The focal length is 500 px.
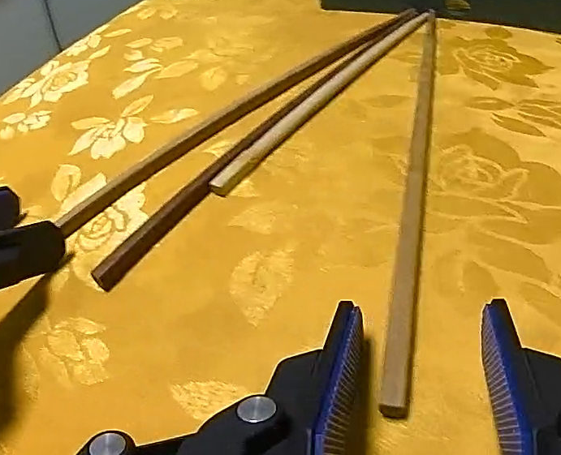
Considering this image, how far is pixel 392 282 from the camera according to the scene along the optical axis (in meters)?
0.141

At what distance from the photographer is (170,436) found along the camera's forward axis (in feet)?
0.397

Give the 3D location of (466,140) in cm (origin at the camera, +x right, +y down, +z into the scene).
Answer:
(7.3, -3.5, 18.7)

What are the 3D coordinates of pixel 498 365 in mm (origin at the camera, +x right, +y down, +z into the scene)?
(42, 29, 91)

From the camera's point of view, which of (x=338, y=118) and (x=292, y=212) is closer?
(x=292, y=212)

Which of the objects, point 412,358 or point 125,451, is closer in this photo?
point 125,451

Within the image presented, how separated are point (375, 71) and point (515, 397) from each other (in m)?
0.202

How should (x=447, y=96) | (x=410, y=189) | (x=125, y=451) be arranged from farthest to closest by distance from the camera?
(x=447, y=96) > (x=410, y=189) > (x=125, y=451)

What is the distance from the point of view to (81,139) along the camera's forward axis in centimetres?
25.2

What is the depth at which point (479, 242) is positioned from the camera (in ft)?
0.481

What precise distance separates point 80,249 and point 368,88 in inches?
5.92

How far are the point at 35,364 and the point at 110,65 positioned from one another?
0.799 ft

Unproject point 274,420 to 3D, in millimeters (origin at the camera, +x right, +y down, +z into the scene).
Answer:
(-2, 32, 80)

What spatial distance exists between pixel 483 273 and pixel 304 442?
86mm

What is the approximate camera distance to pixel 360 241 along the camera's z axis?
158mm

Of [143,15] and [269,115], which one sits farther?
[143,15]

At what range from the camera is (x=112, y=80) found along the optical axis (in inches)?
12.00

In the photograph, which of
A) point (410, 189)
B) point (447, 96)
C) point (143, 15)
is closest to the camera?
point (410, 189)

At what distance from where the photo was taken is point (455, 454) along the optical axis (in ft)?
0.333

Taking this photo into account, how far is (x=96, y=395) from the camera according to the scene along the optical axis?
0.441 feet

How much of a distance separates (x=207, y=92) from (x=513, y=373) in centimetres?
22.1

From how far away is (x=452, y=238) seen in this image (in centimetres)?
15.0

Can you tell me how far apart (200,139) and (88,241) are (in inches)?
2.76
